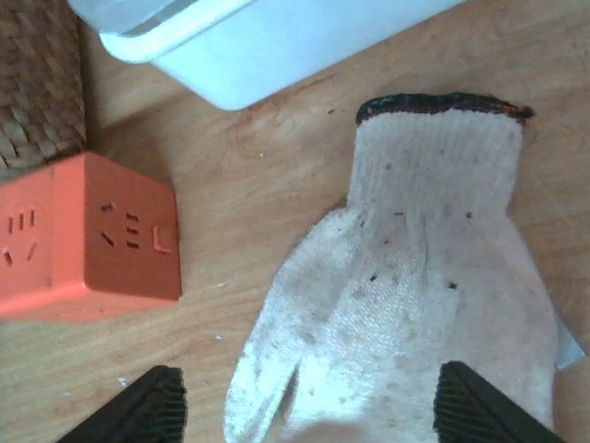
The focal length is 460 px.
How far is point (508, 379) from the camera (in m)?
0.125
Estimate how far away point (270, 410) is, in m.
0.180
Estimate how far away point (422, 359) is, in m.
0.153
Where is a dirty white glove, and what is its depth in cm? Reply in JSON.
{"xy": [413, 277], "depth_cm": 16.3}
